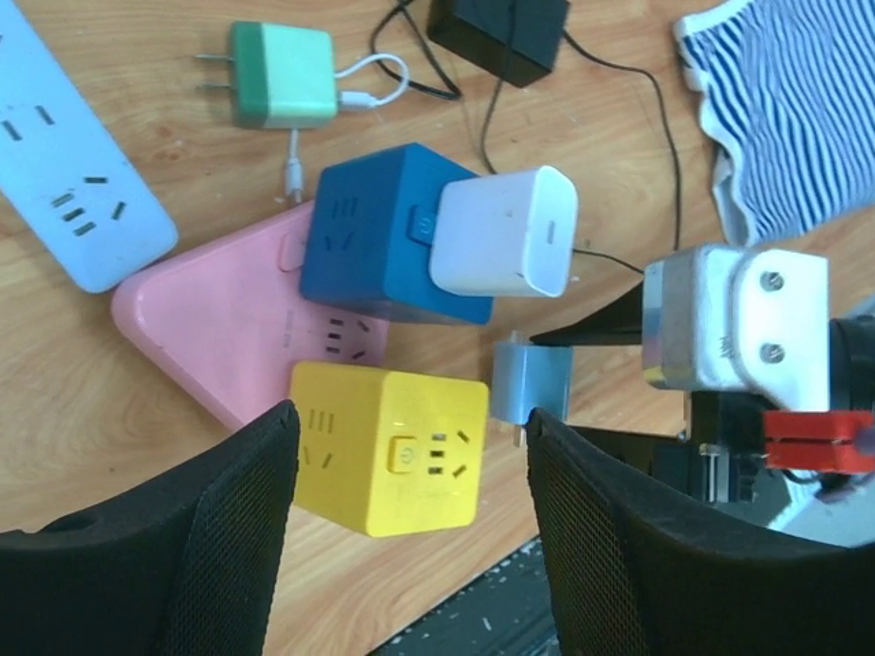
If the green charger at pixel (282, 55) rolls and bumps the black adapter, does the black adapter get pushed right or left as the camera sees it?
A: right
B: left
A

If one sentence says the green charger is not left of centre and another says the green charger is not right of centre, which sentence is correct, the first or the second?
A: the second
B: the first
A

